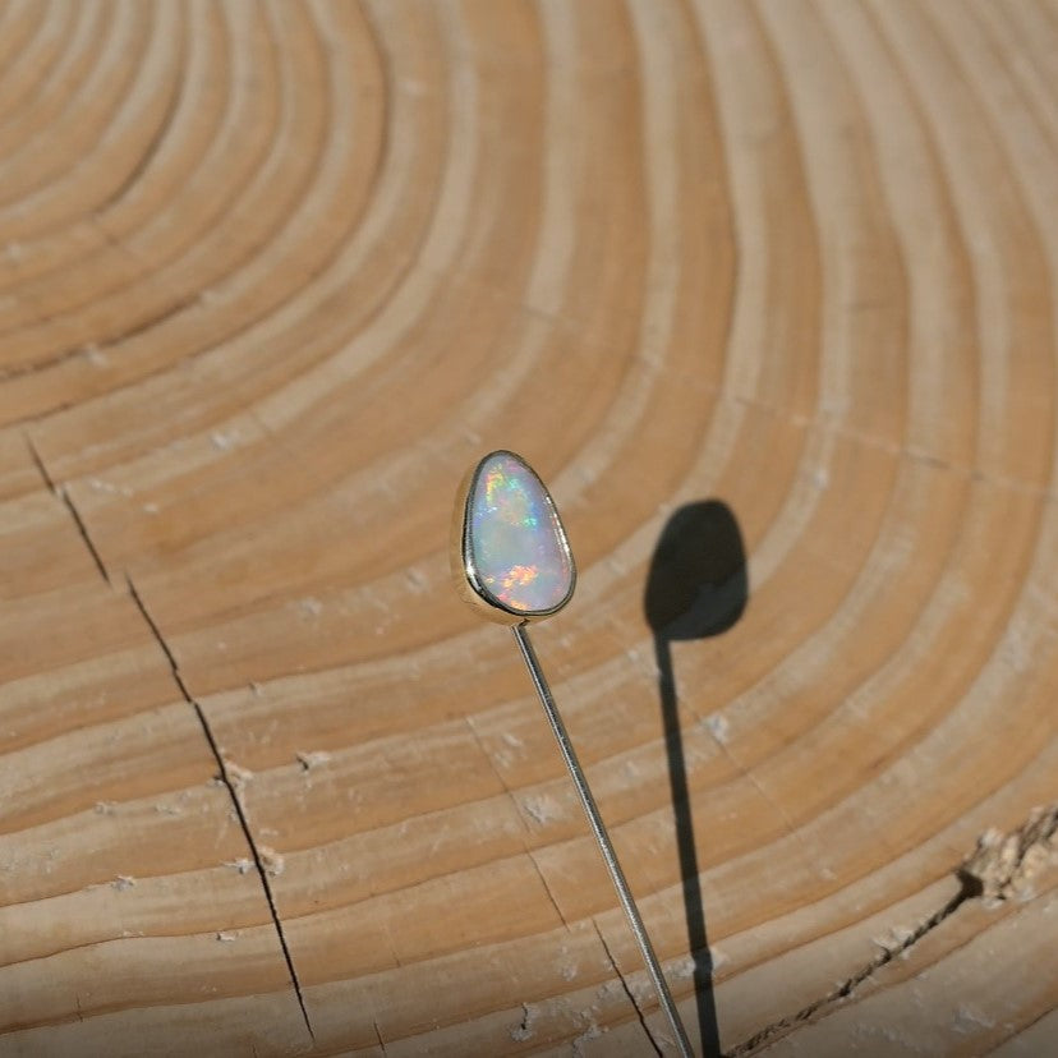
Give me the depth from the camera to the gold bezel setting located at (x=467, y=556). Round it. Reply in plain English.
In this image, the depth of the gold bezel setting located at (x=467, y=556) is roughly 0.15 m.
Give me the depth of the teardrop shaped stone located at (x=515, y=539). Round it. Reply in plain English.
In this image, the depth of the teardrop shaped stone located at (x=515, y=539) is roughly 0.15 m.
